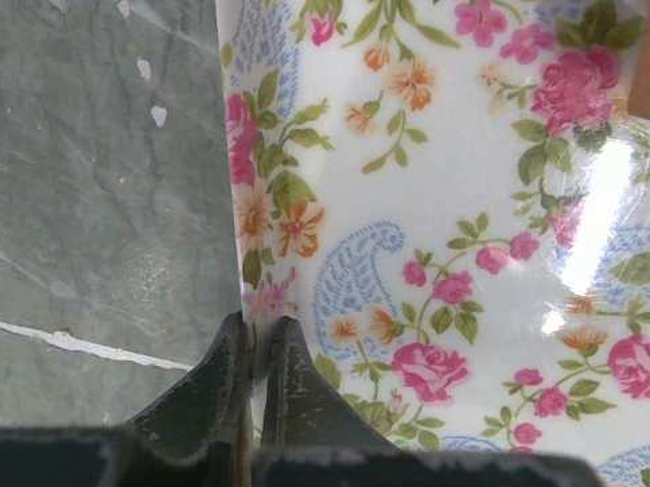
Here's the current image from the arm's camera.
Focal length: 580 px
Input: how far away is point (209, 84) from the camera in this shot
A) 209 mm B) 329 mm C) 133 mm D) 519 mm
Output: C) 133 mm
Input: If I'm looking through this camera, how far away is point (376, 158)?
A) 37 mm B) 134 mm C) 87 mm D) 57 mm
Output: B) 134 mm
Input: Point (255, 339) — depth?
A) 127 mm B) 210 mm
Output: A) 127 mm
